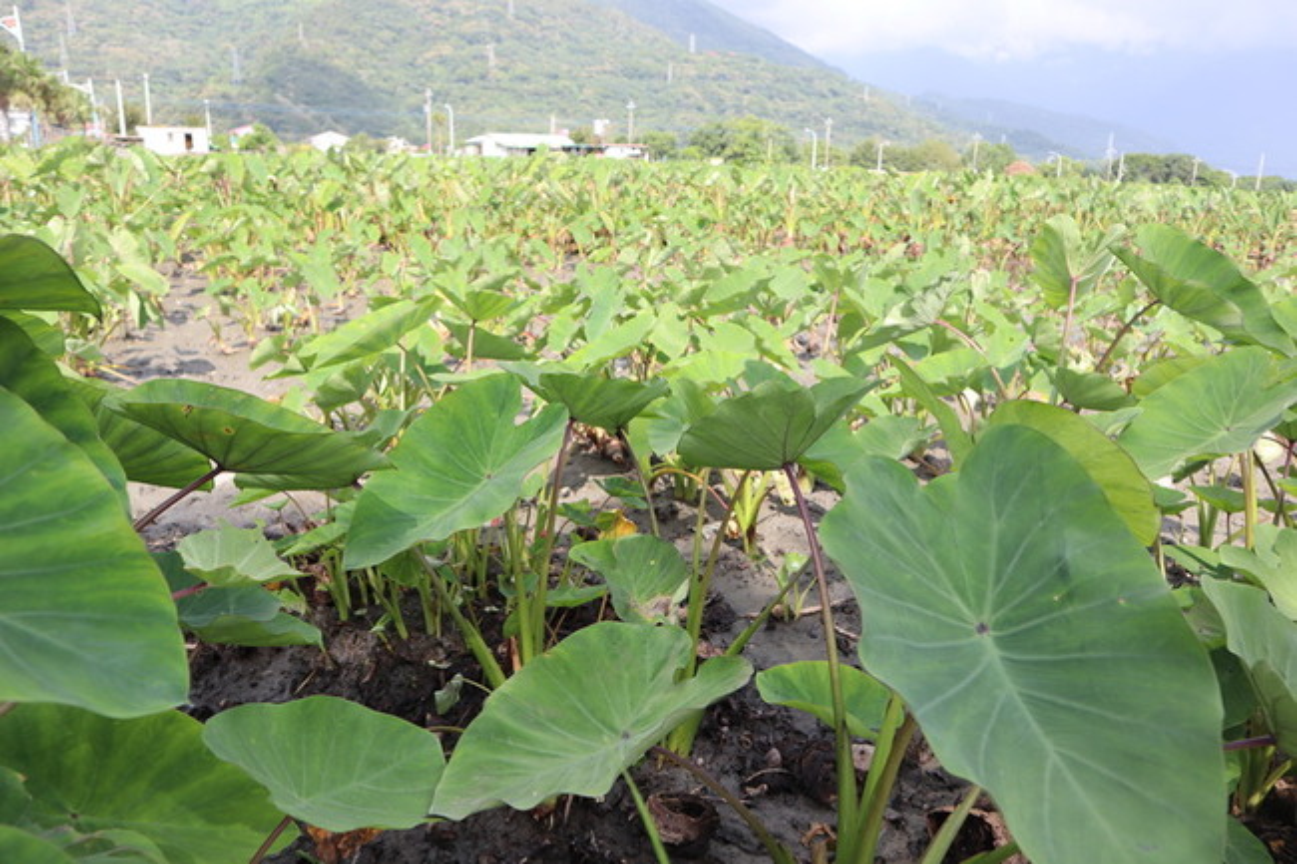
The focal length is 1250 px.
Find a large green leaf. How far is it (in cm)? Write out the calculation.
Position in the image: (577, 717)
Endpoints: (433, 801), (733, 657)
Span in pixels = √((733 − 433)² + (801 − 657)²) = 333 px
True span ≈ 37.5 cm
Distance = focal length × true span ÷ span in pixels = 1250 × 37.5 ÷ 333 = 140.8 cm
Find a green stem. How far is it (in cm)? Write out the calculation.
Position in the image: (833, 679)
Endpoints: (793, 463), (853, 859)
Span in pixels = √((853 − 793)² + (859 − 463)²) = 401 px
True span ≈ 45.4 cm
Distance = focal length × true span ÷ span in pixels = 1250 × 45.4 ÷ 401 = 141.5 cm
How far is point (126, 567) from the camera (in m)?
1.376
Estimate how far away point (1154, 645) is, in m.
1.389
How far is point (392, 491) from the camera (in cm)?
142.3
